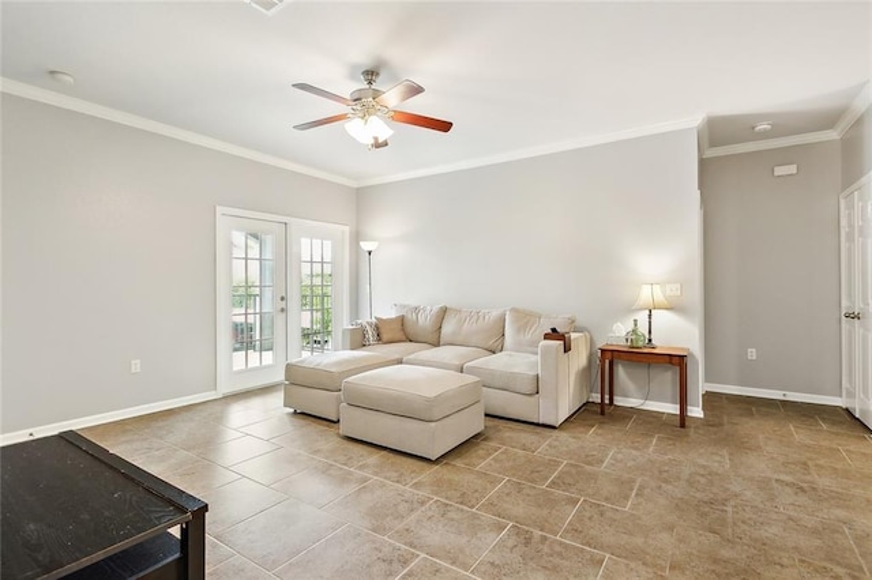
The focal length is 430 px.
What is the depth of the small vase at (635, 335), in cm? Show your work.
Endpoints: (636, 318), (636, 348)
Physical size ≈ 26.6 cm
Size in pixels = 348 − 318 = 30 px
Depth = focal length × physical size / size in pixels = 430 × 26.6 / 30 = 381.3 cm
